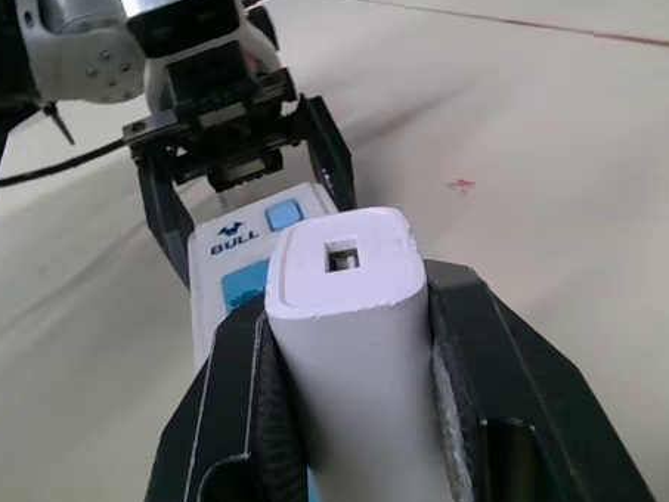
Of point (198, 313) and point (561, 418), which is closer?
point (561, 418)

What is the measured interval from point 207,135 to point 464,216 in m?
0.117

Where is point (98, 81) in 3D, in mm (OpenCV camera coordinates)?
(-125, -90, 305)

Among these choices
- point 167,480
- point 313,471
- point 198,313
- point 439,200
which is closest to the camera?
point 167,480

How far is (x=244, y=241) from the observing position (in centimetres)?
20.7

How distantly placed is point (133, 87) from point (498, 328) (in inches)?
11.61

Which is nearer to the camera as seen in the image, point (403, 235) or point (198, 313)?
point (403, 235)

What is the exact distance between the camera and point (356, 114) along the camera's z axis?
1.100ft

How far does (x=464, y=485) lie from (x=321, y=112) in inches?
8.47

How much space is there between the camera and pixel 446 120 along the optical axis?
0.976ft

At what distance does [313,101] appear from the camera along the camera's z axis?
0.265m

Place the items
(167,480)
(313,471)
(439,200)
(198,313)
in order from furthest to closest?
(439,200), (198,313), (313,471), (167,480)

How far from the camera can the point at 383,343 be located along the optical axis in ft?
0.247

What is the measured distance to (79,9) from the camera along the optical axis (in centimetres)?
27.1

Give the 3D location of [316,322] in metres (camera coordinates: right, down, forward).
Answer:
(-0.002, 0.009, 0.074)

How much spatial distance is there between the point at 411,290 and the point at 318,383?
18 millimetres

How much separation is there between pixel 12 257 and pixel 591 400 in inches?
14.65

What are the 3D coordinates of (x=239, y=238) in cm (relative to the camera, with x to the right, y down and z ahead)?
(-3.4, -0.4, 21.0)

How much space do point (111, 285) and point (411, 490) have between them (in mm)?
240

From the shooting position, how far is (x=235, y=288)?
7.31 inches

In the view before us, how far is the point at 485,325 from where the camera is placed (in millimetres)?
72

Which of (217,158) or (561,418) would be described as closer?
(561,418)

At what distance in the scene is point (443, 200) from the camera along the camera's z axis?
0.782ft
